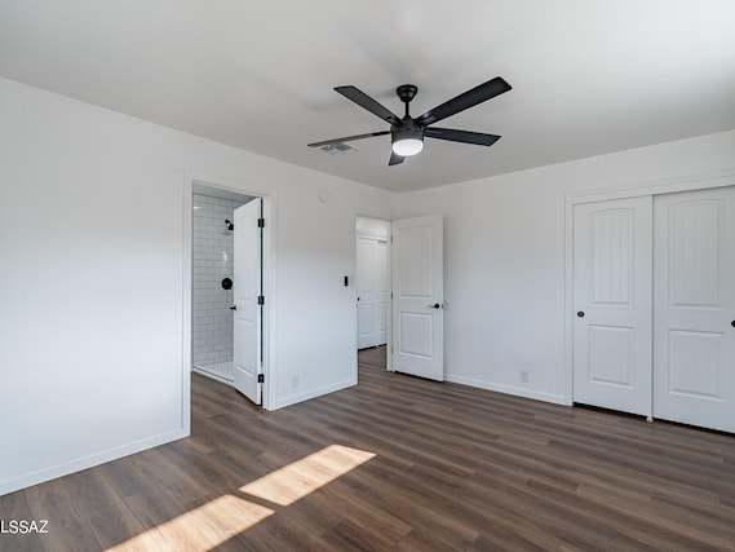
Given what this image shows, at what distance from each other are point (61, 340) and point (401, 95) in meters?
2.81

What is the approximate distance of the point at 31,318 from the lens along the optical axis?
2.32m

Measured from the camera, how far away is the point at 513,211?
4446 millimetres

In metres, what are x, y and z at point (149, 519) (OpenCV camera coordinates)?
(-1.24, 1.37, 2.04)

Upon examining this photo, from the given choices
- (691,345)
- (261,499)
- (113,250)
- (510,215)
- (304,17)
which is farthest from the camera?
(510,215)

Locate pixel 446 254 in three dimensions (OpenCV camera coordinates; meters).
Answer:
(1.03, -0.29, 4.97)

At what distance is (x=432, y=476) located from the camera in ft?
8.38

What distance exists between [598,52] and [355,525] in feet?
9.58

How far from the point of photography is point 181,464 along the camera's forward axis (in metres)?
2.63

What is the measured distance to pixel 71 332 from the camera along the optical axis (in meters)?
2.49

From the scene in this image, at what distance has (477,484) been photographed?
2478 mm

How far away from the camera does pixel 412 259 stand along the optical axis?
5168 millimetres

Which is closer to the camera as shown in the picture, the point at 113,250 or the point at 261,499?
the point at 261,499

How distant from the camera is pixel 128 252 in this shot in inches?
109

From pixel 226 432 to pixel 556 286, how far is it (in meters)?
3.64

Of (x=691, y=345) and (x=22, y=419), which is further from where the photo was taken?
(x=691, y=345)

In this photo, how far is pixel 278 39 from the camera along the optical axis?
193 cm

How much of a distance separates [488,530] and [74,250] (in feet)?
10.3

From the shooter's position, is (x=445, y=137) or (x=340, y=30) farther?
(x=445, y=137)

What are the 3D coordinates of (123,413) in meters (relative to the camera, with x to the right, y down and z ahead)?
(-1.85, 1.03, 2.72)

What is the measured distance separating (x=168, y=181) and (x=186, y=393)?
1.78 meters

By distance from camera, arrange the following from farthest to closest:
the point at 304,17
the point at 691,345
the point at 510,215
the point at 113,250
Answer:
the point at 510,215 > the point at 691,345 > the point at 113,250 > the point at 304,17

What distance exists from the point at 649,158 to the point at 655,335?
5.51 ft
